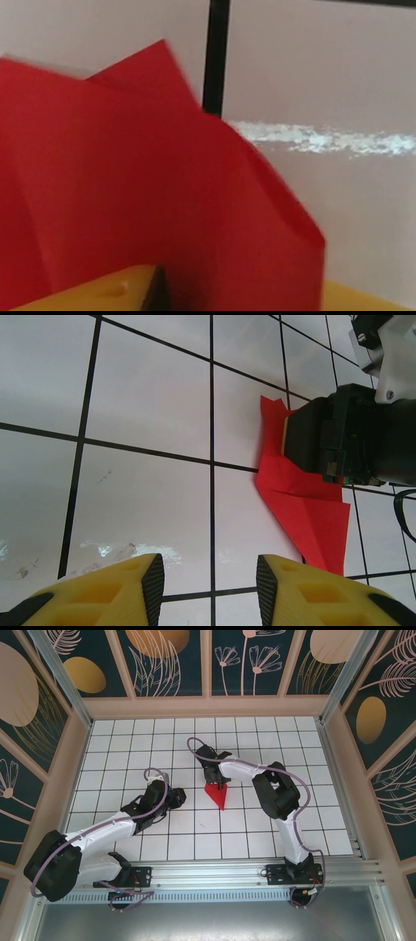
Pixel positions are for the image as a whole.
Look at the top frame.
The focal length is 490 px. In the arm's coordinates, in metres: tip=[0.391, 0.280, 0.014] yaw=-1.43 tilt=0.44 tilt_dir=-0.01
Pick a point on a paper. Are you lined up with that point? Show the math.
Paper: pixel (140, 189)
Where the gripper would land: (201, 287)
Gap right in the image ≈ -0.011 m
Gap up in the image ≈ 0.020 m
Image right, in the arm's axes = (cos(yaw), sin(yaw)) = (cos(-1.43), sin(-1.43)) = (0.140, -0.990)
Image up, in the arm's axes = (-sin(yaw), cos(yaw)) = (0.990, 0.140)
Move = gap right × image right + gap up × image up = -0.011 × (0.140, -0.990) + 0.020 × (0.990, 0.140) = (0.018, 0.014) m
Target = tip + move = (0.391, 0.280) + (0.018, 0.014) = (0.409, 0.294) m
Length of the move = √(0.018² + 0.014²) = 0.023 m
Lined up (within 0.02 m)? 0.023 ≥ 0.02, so no
